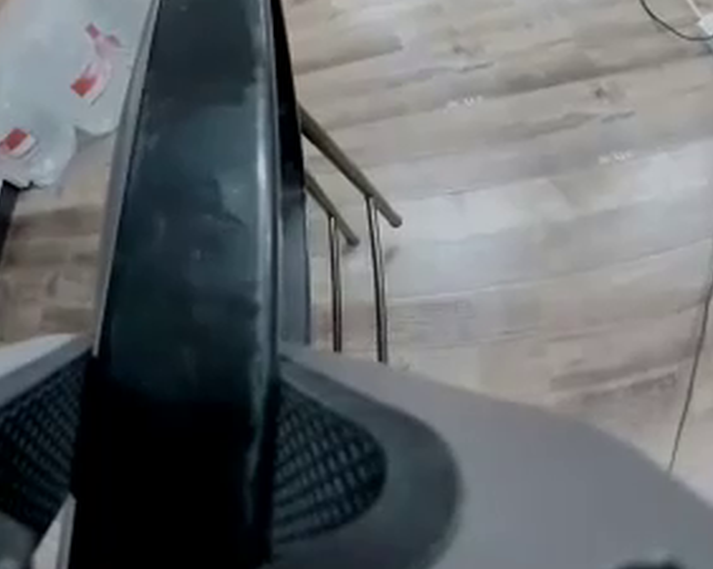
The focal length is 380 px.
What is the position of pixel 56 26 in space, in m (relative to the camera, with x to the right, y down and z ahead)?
(-0.793, -0.711, 0.676)

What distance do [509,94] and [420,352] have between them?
23.48 inches

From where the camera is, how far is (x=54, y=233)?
953mm

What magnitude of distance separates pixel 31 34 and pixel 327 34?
888mm

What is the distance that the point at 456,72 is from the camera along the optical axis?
90.5 cm

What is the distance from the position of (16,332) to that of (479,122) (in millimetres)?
1403

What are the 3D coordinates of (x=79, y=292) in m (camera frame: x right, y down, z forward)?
(-0.744, 0.066, 0.902)

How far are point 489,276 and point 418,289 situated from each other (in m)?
0.14

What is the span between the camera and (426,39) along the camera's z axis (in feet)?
3.06

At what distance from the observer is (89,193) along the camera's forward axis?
0.97 m

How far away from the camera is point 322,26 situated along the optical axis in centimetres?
98.7

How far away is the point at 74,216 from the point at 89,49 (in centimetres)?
54.8

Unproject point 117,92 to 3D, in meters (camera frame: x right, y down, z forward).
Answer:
(-0.703, -0.578, 0.915)

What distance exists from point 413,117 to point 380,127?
8.1 centimetres

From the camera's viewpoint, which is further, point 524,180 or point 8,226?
point 8,226

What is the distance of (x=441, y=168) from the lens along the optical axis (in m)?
0.87

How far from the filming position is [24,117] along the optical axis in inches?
30.76

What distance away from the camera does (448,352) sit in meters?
0.80

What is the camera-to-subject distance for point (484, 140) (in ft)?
2.84

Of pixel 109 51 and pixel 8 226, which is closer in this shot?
pixel 109 51

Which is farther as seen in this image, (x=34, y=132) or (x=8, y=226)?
(x=8, y=226)
